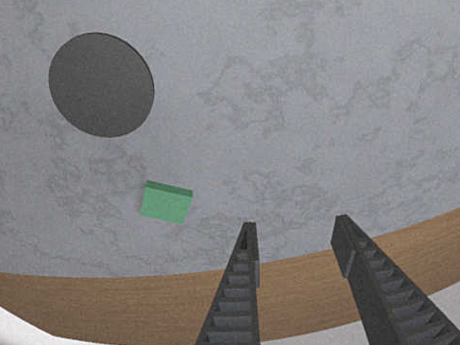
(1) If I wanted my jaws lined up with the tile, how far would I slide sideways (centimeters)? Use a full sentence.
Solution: The lateral offset of the tile from the gripper fingertips is 10.2 cm to the left.
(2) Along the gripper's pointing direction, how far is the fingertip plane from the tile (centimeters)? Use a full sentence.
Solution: Looking down the gripper's axis, the fingertips are behind the tile by 13.9 cm.
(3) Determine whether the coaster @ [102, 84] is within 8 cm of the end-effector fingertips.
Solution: no
